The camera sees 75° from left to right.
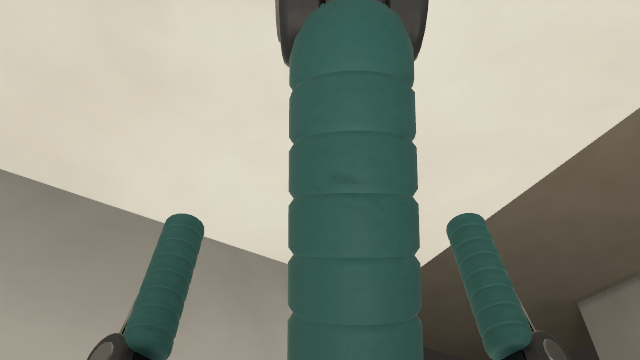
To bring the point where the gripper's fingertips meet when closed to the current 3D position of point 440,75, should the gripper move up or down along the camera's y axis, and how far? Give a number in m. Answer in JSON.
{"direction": "up", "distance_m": 0.082}

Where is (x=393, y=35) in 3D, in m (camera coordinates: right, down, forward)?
(0.007, -0.014, 0.042)

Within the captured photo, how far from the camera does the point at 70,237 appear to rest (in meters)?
0.94

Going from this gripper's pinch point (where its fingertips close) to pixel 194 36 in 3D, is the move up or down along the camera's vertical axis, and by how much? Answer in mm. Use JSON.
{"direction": "up", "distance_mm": 111}

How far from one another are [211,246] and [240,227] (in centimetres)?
61.2

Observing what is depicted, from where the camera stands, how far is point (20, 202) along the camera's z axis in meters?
0.93

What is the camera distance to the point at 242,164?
443 mm

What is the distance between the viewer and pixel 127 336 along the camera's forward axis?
0.366ft

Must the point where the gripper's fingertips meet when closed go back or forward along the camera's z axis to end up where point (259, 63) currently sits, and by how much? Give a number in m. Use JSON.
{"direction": "forward", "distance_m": 0.223}

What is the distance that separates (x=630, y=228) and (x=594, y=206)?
0.24 metres

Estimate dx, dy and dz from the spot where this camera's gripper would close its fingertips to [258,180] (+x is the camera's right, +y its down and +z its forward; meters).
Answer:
(-0.070, 0.007, 0.328)

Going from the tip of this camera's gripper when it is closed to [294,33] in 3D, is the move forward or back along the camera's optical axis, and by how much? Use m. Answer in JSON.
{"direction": "back", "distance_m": 0.086}

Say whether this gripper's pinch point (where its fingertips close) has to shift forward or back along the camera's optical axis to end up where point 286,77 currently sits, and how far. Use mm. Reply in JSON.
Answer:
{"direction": "forward", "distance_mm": 232}

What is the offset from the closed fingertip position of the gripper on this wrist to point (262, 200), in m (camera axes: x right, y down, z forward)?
(-0.069, 0.030, 0.352)

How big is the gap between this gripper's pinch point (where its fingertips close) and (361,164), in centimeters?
9.2

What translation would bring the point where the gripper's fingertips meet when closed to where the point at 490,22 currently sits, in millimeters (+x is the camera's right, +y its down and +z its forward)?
(128, -114, 186)

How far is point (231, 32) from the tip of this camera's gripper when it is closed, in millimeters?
245

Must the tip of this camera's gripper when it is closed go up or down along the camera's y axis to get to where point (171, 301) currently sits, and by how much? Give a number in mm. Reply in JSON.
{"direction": "down", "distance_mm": 42}

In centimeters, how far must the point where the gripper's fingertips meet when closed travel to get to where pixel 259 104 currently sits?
26.8

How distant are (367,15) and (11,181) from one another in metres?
1.16
